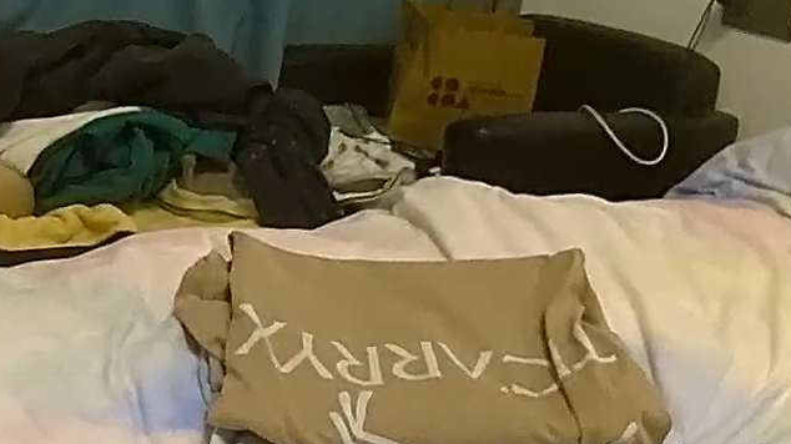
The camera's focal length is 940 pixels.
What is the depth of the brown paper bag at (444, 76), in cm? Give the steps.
True size ≈ 27.5 cm
Edge pixels: (393, 70), (536, 88)
Apparent size = √((536 − 393)² + (88 − 70)²) = 144 px
Depth = focal length × true size ÷ apparent size = 940 × 27.5 ÷ 144 = 179.5 cm
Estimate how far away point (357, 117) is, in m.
1.820
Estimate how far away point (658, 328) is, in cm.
71.9
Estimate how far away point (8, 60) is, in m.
1.259
